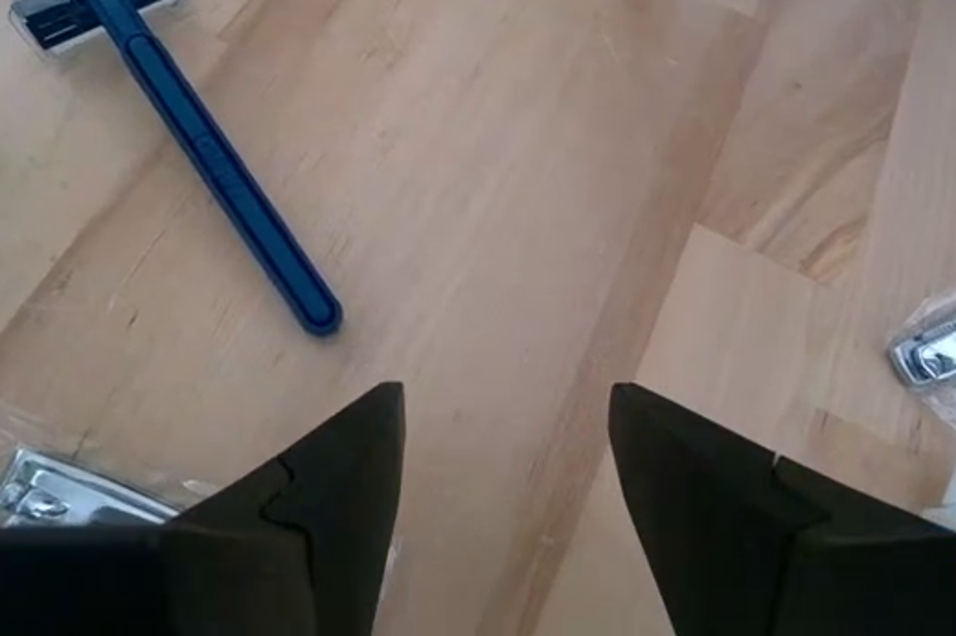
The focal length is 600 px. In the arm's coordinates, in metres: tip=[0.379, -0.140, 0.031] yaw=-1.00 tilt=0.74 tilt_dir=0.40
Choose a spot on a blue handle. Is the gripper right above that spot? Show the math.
Blue handle: pixel (265, 234)
Going straight down, the gripper lands at: (478, 444)
Gap right in the image ≈ -0.053 m
Gap up in the image ≈ 0.046 m
Image right, in the arm's axes = (cos(yaw), sin(yaw)) = (cos(-1.00), sin(-1.00)) = (0.540, -0.841)
Image up, in the arm's axes = (-sin(yaw), cos(yaw)) = (0.841, 0.540)
Move = gap right · image right + gap up · image up = -0.053 · (0.540, -0.841) + 0.046 · (0.841, 0.540) = (0.010, 0.069) m
New position = tip + move = (0.379, -0.140) + (0.010, 0.069) = (0.389, -0.071) m
Length of the move = √(0.010² + 0.069²) = 0.070 m
Lined up (within 0.02 m)? 0.070 ≥ 0.02, so no
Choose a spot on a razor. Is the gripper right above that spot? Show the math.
Razor: pixel (81, 4)
Going straight down, the gripper lands at: (478, 444)
Gap right in the image ≈ -0.105 m
Gap up in the image ≈ 0.105 m
Image right, in the arm's axes = (cos(yaw), sin(yaw)) = (cos(-1.00), sin(-1.00)) = (0.540, -0.841)
Image up, in the arm's axes = (-sin(yaw), cos(yaw)) = (0.841, 0.540)
Move = gap right · image right + gap up · image up = -0.105 · (0.540, -0.841) + 0.105 · (0.841, 0.540) = (0.032, 0.145) m
New position = tip + move = (0.379, -0.140) + (0.032, 0.145) = (0.411, 0.005) m
Length of the move = √(0.032² + 0.145²) = 0.148 m
Lined up (within 0.02 m)? 0.148 ≥ 0.02, so no
